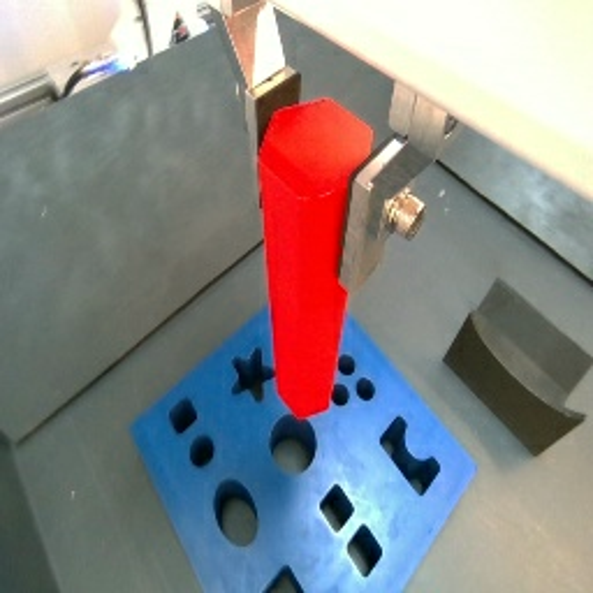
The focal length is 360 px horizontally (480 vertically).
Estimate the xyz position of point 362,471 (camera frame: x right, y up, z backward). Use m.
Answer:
(0.066, -0.117, -0.327)

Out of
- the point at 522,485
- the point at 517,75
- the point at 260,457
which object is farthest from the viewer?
the point at 522,485

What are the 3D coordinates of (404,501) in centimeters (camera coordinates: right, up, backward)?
(10.0, -13.3, -31.6)

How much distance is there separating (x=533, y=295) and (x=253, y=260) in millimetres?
383

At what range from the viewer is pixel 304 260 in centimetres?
14.3

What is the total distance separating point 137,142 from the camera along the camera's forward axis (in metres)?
0.400

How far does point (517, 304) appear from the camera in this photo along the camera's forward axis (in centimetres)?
44.0

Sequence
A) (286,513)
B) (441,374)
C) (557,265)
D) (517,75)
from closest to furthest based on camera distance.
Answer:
(517,75) < (286,513) < (441,374) < (557,265)

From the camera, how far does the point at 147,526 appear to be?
34.5 cm

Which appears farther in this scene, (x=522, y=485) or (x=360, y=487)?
(x=522, y=485)

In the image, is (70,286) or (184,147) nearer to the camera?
(70,286)

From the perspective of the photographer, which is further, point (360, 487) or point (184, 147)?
point (184, 147)

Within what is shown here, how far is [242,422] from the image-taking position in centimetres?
34.3

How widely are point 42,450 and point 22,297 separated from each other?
0.122 m

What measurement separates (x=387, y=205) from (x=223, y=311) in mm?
359

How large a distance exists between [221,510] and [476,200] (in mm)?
503

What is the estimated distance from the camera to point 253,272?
1.611 ft

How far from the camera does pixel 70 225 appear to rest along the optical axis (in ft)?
1.216

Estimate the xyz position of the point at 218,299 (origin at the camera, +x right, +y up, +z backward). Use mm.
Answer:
(-91, -1, -469)

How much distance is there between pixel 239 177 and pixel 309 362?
0.320 meters

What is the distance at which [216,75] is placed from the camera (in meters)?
0.441

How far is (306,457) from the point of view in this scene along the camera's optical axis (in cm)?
37.5

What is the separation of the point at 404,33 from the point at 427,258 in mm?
472
